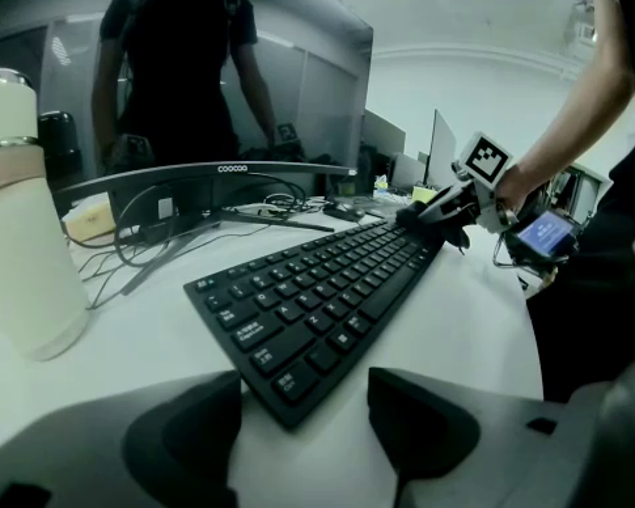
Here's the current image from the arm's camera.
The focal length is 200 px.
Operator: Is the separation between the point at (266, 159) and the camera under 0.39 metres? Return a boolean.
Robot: True
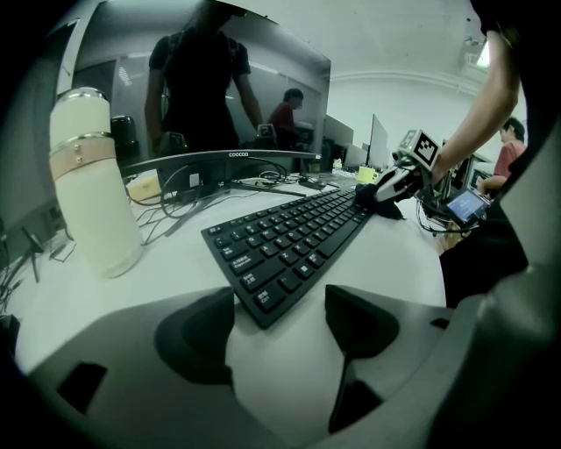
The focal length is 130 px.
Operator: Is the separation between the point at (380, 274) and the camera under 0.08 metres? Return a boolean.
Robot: False
